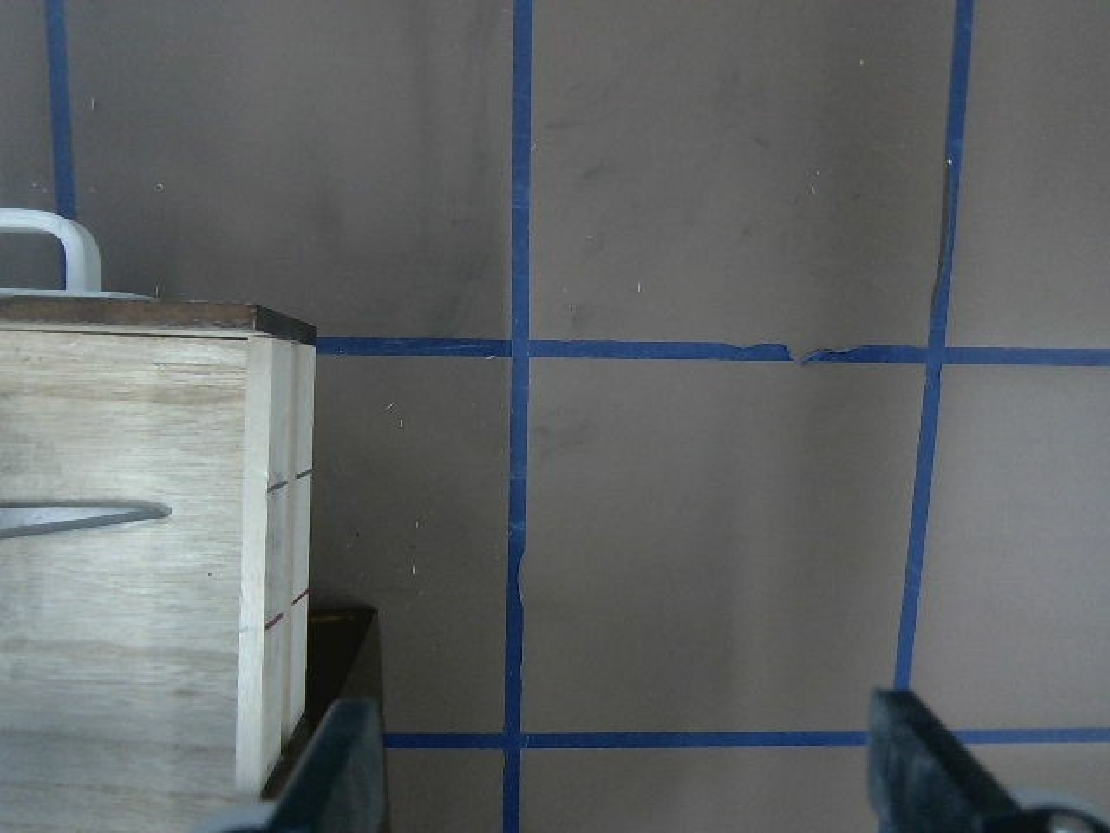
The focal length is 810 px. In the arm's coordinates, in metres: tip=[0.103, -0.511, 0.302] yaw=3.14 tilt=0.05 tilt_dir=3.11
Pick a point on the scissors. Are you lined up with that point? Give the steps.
Scissors: at (21, 519)
Spot straight below the gripper: (559, 464)
Error right in the image ≈ -0.231 m
Error up in the image ≈ 0.004 m
Image right, in the arm's axes = (cos(yaw), sin(yaw)) = (cos(3.14), sin(3.14)) = (-1.000, 0.002)
Image up, in the arm's axes = (-sin(yaw), cos(yaw)) = (-0.002, -1.000)
Move = error right · image right + error up · image up = -0.231 · (-1.000, 0.002) + 0.004 · (-0.002, -1.000) = (0.231, -0.004) m
New position = tip + move = (0.103, -0.511) + (0.231, -0.004) = (0.334, -0.515) m
Length of the move = √(0.231² + (-0.004)²) = 0.231 m
Lined up (within 0.02 m)? 0.231 ≥ 0.02, so no
